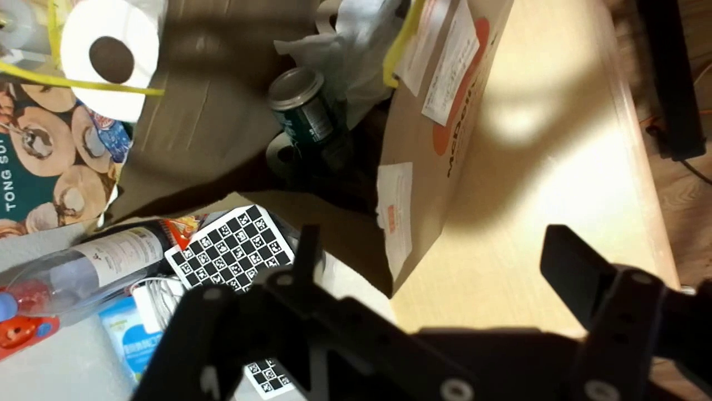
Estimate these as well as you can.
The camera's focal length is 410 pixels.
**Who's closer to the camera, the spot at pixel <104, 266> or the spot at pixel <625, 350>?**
It looks like the spot at pixel <625, 350> is nearer.

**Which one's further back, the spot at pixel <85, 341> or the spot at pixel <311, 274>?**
I think the spot at pixel <85, 341>.

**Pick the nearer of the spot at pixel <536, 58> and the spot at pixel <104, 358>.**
I'd say the spot at pixel <536, 58>.

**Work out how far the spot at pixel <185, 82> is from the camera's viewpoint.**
It's about 10.4 inches away.

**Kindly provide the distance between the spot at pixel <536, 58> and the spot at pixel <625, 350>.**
Roughly 20.8 inches in a straight line.

